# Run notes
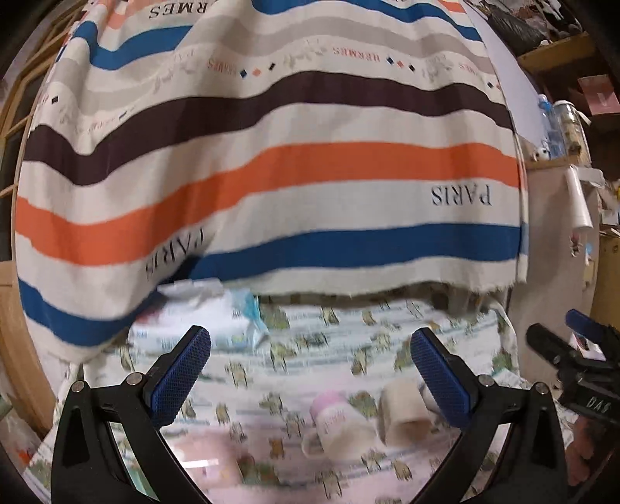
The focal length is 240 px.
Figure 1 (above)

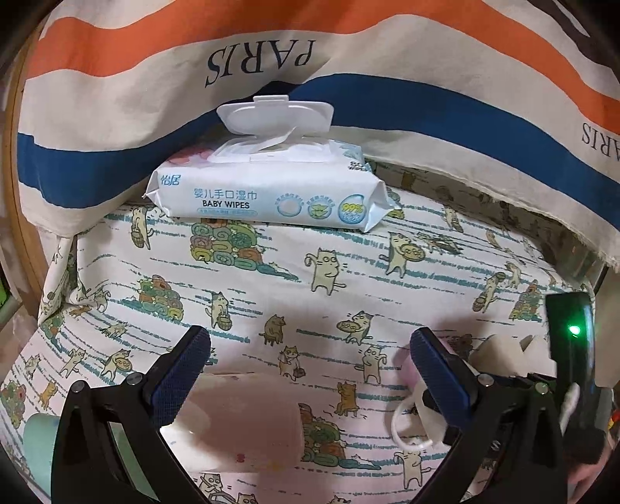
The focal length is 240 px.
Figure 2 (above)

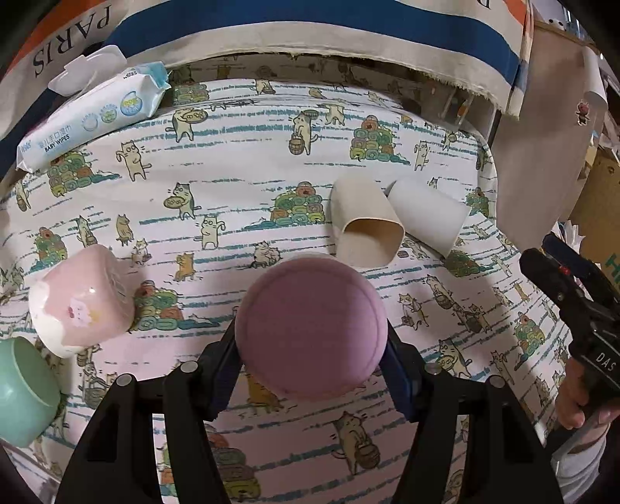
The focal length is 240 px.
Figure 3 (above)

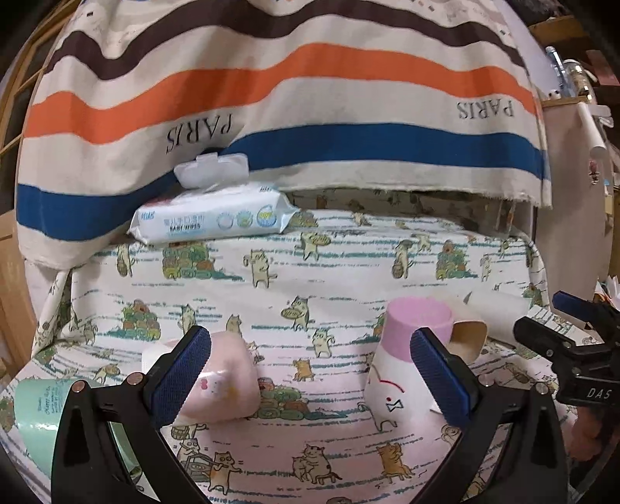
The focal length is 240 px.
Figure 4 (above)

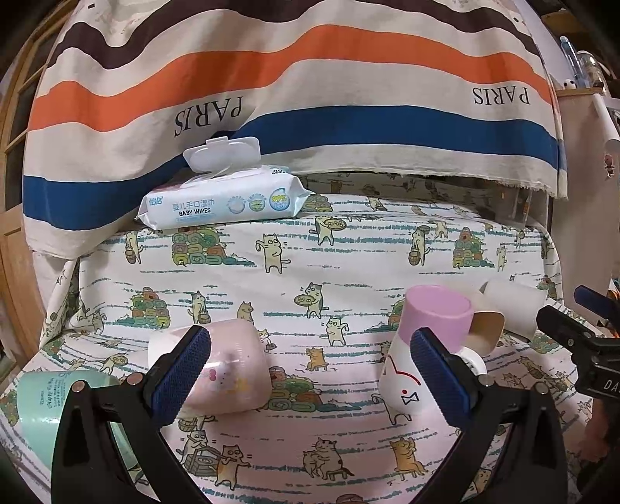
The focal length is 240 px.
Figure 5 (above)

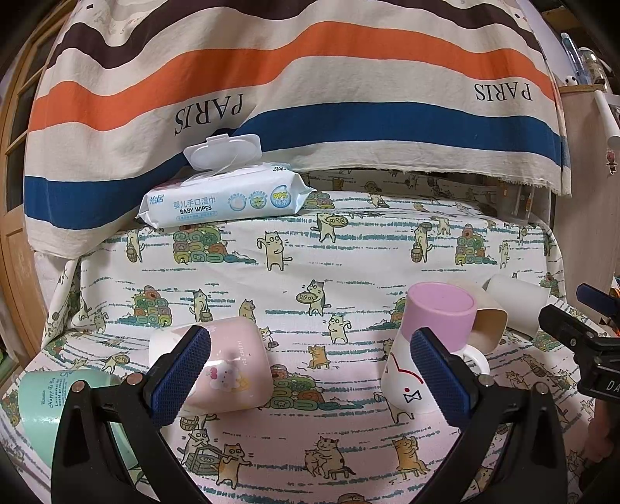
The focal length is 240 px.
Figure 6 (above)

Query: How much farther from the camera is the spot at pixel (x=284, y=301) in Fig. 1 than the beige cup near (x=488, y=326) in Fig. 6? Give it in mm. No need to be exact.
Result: 233 millimetres.
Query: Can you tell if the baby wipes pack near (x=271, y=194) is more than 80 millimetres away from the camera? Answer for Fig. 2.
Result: Yes.
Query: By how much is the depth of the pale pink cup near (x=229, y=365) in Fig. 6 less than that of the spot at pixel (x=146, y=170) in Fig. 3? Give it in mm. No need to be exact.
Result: 55 millimetres.
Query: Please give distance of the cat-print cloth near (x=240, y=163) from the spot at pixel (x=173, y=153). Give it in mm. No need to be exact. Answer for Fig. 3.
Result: 78 millimetres.
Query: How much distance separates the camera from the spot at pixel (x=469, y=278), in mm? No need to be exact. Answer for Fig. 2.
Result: 213 millimetres.
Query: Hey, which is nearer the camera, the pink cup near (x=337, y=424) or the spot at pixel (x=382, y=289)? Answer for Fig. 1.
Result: The pink cup near (x=337, y=424).
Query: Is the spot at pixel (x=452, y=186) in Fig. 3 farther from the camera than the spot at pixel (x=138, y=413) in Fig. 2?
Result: Yes.
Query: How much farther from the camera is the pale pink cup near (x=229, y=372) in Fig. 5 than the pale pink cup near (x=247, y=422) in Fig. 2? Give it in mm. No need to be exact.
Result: 34 millimetres.
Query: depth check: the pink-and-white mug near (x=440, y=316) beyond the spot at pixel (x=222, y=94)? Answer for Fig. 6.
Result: No.
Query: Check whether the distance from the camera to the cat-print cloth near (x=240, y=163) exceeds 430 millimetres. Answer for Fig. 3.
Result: No.
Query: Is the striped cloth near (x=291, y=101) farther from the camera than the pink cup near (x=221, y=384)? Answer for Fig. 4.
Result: Yes.
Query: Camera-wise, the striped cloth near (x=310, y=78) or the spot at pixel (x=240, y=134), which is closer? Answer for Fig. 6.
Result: The striped cloth near (x=310, y=78).
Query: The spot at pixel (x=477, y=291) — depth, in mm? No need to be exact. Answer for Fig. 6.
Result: 262 millimetres.
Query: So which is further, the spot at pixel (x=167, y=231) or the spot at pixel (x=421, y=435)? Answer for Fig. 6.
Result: The spot at pixel (x=167, y=231).
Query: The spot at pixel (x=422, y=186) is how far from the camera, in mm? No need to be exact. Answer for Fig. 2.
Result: 319 millimetres.
